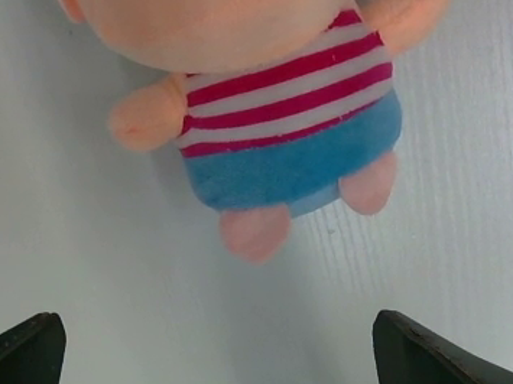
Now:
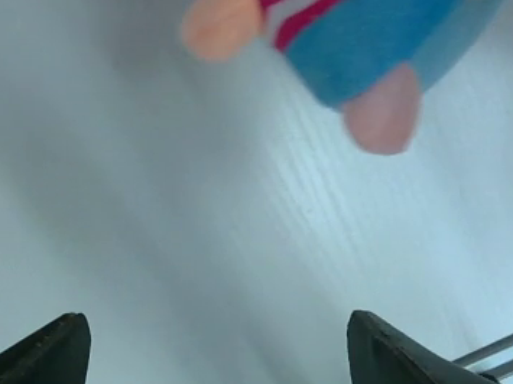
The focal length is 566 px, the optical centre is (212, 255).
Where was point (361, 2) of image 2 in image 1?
moved
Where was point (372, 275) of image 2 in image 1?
[451, 316]
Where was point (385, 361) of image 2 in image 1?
on the gripper
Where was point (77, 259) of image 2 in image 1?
[167, 224]
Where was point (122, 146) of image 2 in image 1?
hidden
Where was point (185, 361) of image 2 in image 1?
[241, 354]
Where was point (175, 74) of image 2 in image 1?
hidden
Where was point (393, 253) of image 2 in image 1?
[479, 300]
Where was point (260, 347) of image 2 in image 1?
[319, 359]
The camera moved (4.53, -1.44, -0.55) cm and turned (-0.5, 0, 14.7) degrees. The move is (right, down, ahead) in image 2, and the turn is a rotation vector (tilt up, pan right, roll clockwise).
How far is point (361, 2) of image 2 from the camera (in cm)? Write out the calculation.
In image 1: it moved, so can't triangulate
Estimated depth ≈ 15.9 cm
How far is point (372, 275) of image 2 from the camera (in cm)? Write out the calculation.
In image 1: (451, 316)
Lens distortion: small
Corrected for the turn = (451, 316) rotated by (0.5, 0, -14.7) degrees = (458, 248)
Parallax in x = 458 - 372 = 86 px
Pixels from centre = 458 - 212 = 246 px
Depth = (focal length * move right - pixels from centre * move ahead) / parallax = (566 * 4.53 - 246 * (-0.55)) / 86 = (2563.98 - (-135.3)) / 86 = 2699.28 / 86 = 31.4 cm
